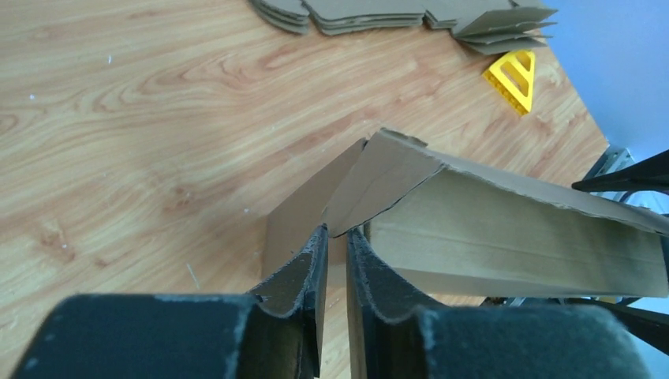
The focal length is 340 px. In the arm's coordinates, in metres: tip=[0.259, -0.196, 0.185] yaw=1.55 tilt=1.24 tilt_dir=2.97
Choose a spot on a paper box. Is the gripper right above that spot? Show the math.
Paper box: pixel (483, 232)
Where the gripper would land: (257, 269)
Offset right in the image ≈ 0.103 m
Offset up in the image ≈ 0.012 m
Image right, in the arm's axes = (cos(yaw), sin(yaw)) = (cos(1.55), sin(1.55)) = (0.021, 1.000)
Image up, in the arm's axes = (-sin(yaw), cos(yaw)) = (-1.000, 0.021)
Move = offset right × image right + offset up × image up = 0.103 × (0.021, 1.000) + 0.012 × (-1.000, 0.021) = (-0.010, 0.103) m
Target = tip + move = (0.259, -0.196) + (-0.010, 0.103) = (0.249, -0.093) m
Length of the move = √((-0.010)² + 0.103²) = 0.103 m
Lined up (within 0.02 m)? 0.103 ≥ 0.02, so no
